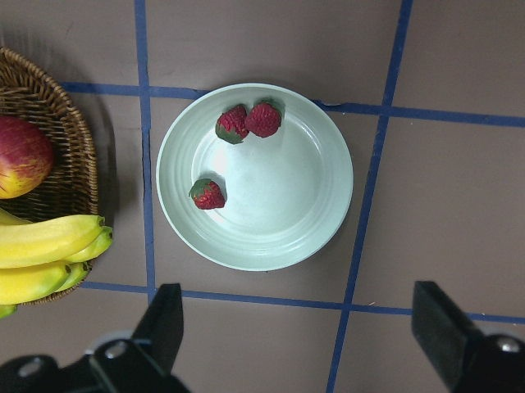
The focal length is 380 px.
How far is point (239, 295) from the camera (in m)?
0.464
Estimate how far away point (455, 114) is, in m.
0.375
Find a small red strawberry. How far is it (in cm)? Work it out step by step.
Pixel: (205, 192)
Edge pixels: (198, 180), (212, 208)
Span in pixels = sqrt((212 - 198)^2 + (208 - 180)^2) = 31 px
Physical span ≈ 3.2 cm
Distance = focal length * physical span / span in pixels = 380 * 3.2 / 31 = 39.2 cm
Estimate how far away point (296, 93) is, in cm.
34.5
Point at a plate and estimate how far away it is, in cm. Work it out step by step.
Pixel: (285, 182)
Edge pixels: (156, 177), (352, 177)
Span in pixels = 352 - 156 = 196 px
Physical span ≈ 19.5 cm
Distance = focal length * physical span / span in pixels = 380 * 19.5 / 196 = 37.8 cm
